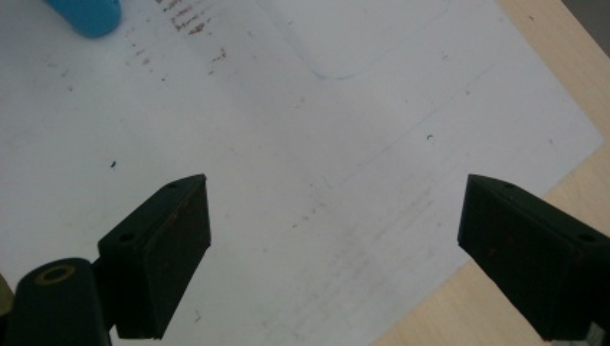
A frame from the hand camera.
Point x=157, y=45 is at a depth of 27.7 centimetres.
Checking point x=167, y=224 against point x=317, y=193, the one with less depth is point x=167, y=224.
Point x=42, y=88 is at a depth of 26.4 centimetres.
